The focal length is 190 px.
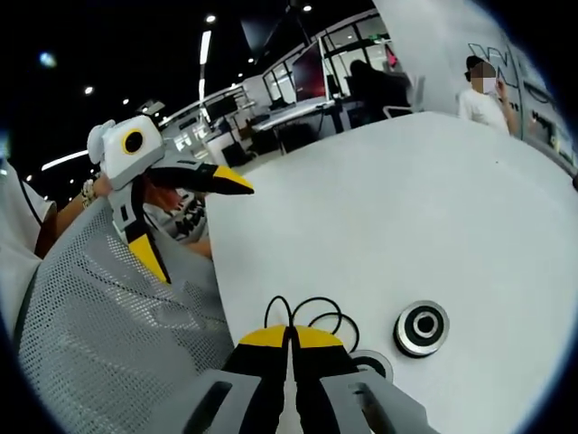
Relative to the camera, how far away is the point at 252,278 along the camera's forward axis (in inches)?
8.16

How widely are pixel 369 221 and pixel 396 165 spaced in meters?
0.175

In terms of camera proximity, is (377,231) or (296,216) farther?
(296,216)

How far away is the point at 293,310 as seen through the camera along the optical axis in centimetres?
16.3

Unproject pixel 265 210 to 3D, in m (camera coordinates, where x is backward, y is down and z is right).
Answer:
(-0.314, -0.034, -0.044)

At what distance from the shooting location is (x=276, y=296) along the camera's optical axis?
7.08 inches

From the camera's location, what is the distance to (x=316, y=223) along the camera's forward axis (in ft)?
0.809

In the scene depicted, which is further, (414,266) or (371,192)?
(371,192)

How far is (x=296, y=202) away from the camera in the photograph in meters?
0.301

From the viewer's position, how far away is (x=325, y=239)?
0.722ft

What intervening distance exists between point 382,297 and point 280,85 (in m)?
5.240

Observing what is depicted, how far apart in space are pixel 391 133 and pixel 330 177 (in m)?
0.327

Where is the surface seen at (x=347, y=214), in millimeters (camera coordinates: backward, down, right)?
(-242, -21, 73)

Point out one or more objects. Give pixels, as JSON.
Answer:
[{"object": "thin black rubber rings", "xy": [312, 318]}]

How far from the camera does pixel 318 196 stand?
11.67 inches

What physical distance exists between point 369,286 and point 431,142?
45.0cm

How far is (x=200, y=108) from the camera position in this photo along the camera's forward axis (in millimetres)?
3681

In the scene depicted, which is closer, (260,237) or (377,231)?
(377,231)
